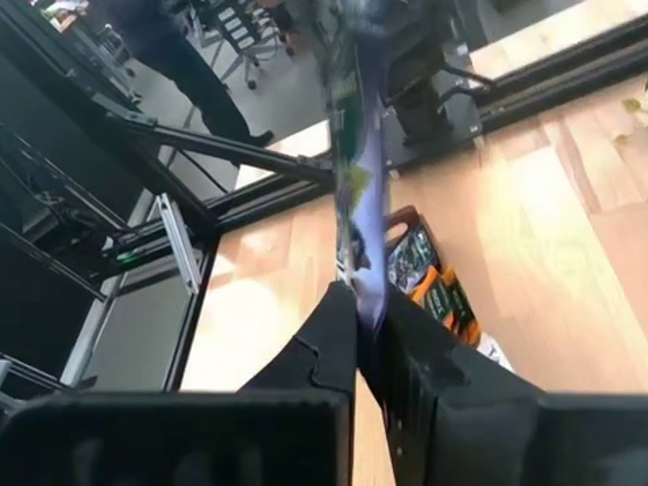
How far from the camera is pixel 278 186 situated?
0.662m

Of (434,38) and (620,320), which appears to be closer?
(620,320)

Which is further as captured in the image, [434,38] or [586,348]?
[434,38]

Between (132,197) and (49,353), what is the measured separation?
4.076ft

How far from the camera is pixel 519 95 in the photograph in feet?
1.691

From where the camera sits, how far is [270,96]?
9.918 feet

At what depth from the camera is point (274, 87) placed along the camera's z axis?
3099mm

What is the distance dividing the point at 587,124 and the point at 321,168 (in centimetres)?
30.8

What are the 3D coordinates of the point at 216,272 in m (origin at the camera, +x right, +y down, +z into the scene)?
(-0.157, 0.042, 0.643)

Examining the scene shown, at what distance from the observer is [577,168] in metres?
0.430

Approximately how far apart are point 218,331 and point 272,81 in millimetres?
2934

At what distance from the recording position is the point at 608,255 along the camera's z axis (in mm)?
363

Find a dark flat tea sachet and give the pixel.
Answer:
(350, 189)

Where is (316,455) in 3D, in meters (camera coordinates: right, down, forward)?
(-0.001, 0.017, 0.035)

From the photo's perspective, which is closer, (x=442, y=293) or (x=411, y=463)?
(x=411, y=463)

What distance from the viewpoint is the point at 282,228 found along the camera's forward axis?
24.44 inches

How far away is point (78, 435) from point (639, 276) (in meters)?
0.405

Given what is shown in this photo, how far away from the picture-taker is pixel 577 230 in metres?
0.390
